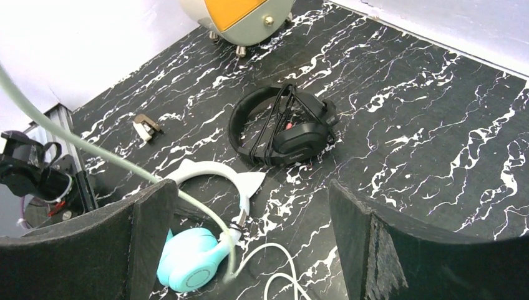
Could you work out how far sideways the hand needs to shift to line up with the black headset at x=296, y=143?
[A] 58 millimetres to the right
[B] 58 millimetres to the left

A

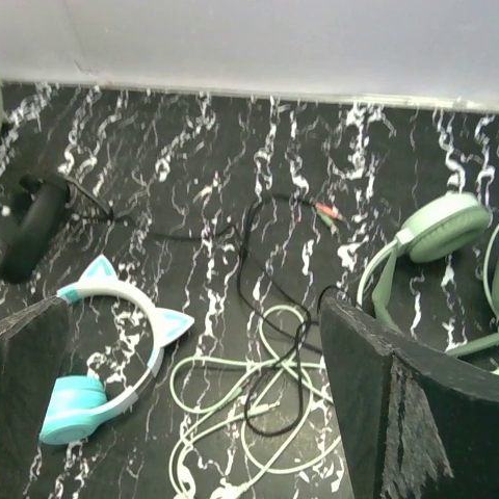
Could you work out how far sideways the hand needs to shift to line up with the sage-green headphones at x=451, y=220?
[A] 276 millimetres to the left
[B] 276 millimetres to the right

B

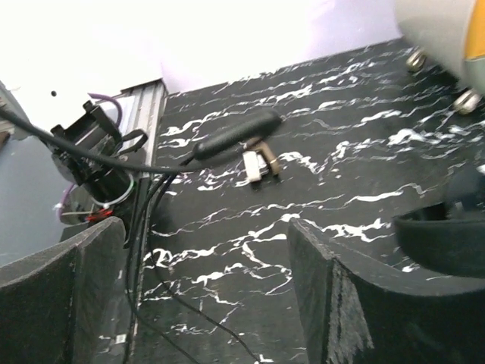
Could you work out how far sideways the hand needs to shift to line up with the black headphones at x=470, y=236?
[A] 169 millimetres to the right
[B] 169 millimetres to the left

A

